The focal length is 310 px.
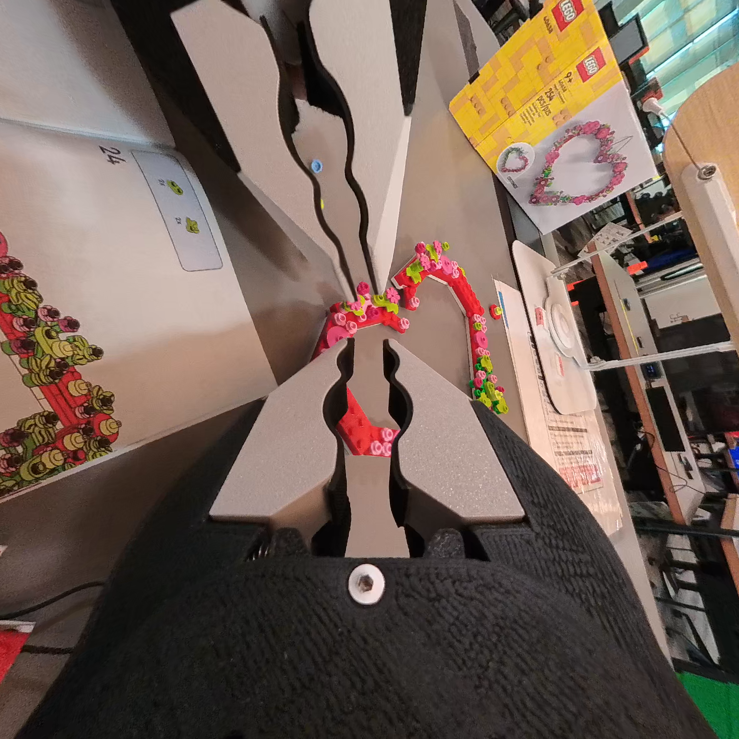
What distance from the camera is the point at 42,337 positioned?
10.1 cm

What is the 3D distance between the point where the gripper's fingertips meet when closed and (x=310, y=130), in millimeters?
164

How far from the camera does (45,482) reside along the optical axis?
0.095 m

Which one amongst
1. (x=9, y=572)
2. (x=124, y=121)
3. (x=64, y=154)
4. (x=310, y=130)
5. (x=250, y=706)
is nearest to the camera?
(x=250, y=706)

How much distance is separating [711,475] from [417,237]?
4.161 meters

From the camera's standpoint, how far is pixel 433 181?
0.305 meters

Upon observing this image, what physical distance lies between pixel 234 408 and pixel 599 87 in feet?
1.557

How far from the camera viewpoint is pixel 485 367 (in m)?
0.253

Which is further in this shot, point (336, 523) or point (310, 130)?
point (310, 130)

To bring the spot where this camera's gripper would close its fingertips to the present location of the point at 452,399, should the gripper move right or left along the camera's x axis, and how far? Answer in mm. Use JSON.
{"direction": "right", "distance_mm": 26}

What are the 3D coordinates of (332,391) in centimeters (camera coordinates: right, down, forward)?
(-1.2, 0.7, 10.1)

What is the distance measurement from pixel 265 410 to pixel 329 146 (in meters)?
0.213

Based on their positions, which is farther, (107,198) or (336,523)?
(336,523)

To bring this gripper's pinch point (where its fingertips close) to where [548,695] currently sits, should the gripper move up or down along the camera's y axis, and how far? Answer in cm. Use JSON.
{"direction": "down", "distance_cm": 5.5}

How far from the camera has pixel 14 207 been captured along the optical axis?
0.335 ft

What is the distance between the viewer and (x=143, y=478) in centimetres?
11.0

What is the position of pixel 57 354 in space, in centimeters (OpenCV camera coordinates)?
(-10.3, -0.5, 10.2)

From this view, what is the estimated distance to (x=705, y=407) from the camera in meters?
2.310

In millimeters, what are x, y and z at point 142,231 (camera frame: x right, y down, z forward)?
(-91, -55, 125)

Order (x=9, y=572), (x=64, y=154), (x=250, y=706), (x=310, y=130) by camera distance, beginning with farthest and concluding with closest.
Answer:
(x=310, y=130) > (x=64, y=154) > (x=9, y=572) > (x=250, y=706)

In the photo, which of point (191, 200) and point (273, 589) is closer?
point (273, 589)

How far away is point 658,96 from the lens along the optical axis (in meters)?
4.463

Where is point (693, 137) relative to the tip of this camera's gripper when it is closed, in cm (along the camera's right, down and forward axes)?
(29.8, -20.0, 13.2)

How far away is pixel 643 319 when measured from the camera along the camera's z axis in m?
1.694

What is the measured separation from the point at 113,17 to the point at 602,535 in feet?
0.875

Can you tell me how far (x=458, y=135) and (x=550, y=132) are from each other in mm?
108

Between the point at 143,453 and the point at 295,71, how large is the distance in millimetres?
167
